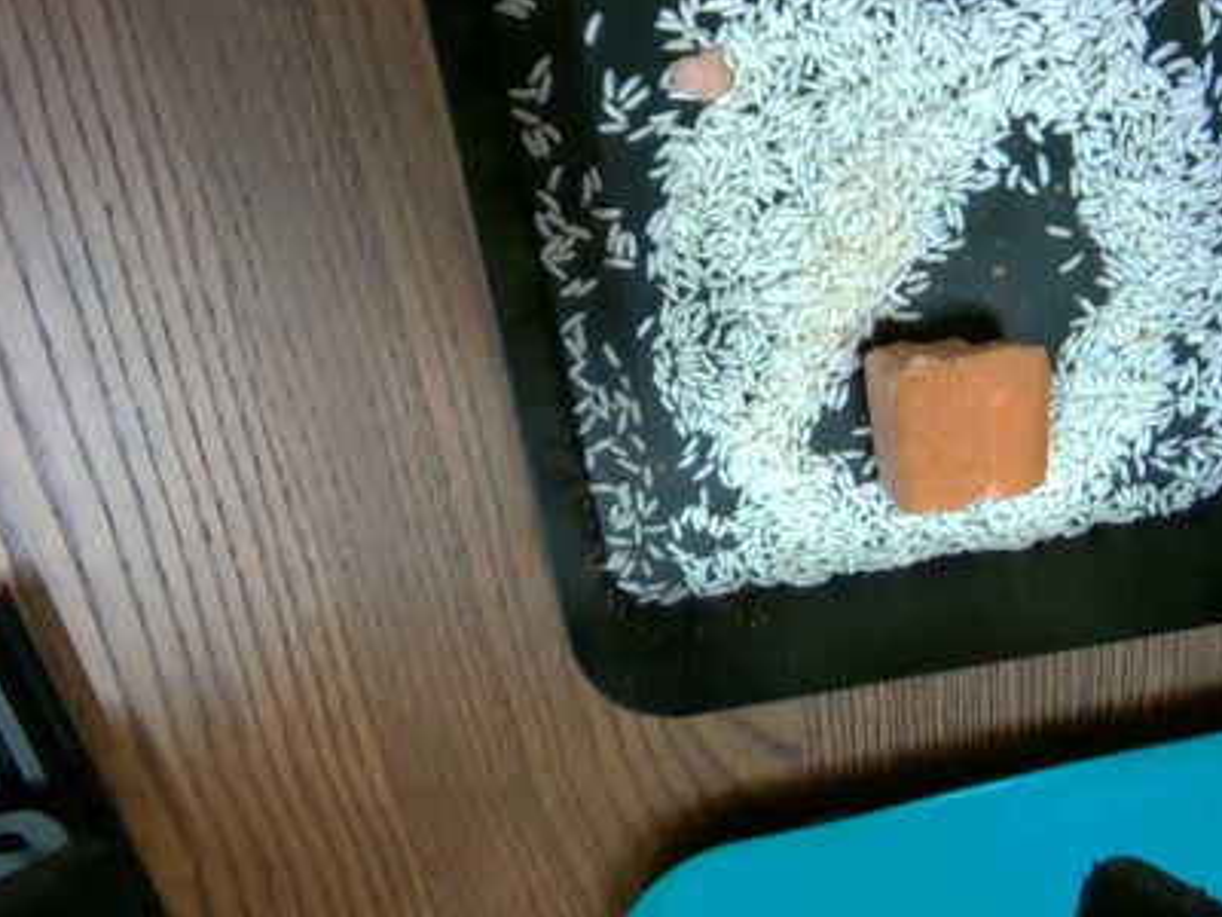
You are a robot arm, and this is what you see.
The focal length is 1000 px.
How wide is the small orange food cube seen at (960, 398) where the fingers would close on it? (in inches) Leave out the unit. 1.5
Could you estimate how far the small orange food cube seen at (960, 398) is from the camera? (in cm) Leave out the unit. 22.2
